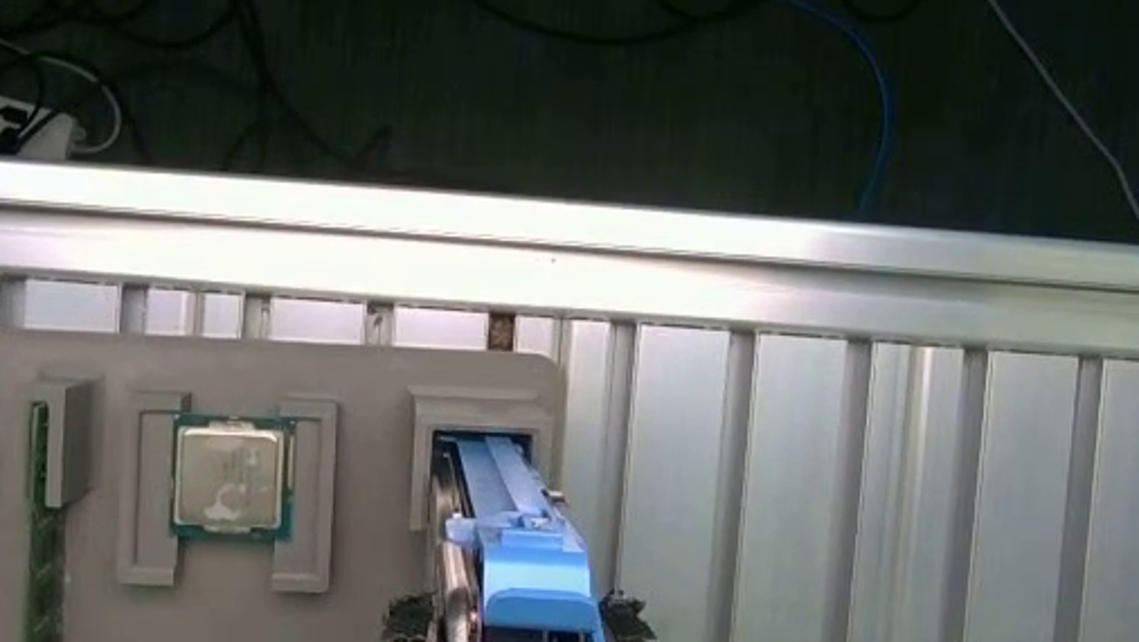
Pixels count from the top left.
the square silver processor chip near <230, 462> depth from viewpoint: 10.6 in.
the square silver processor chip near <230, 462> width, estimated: 1.3 in.
